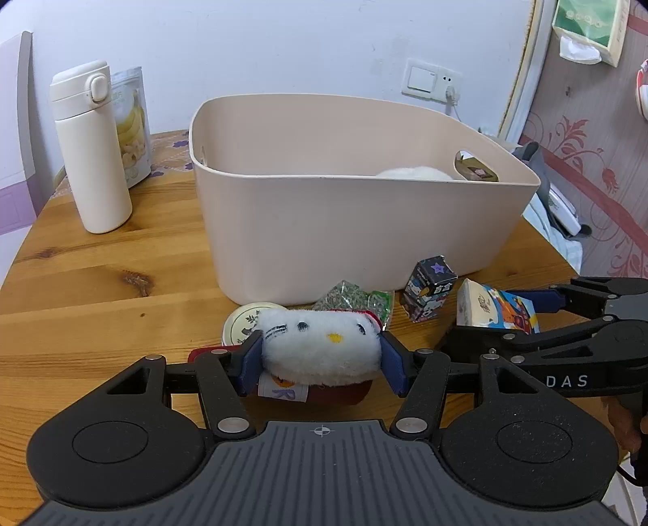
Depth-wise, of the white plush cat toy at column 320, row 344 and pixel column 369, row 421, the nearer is pixel column 369, row 421.
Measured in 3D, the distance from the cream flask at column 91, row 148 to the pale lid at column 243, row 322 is 216 mm.
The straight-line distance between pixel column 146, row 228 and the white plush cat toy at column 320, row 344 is 248 mm.
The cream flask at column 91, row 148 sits 202 mm from the camera.
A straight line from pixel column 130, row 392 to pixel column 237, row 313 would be 125 mm long.
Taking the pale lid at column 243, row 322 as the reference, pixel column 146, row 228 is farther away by 86 mm.
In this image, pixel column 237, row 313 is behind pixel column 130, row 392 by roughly 124 mm.
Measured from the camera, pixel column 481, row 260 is 265 mm away.
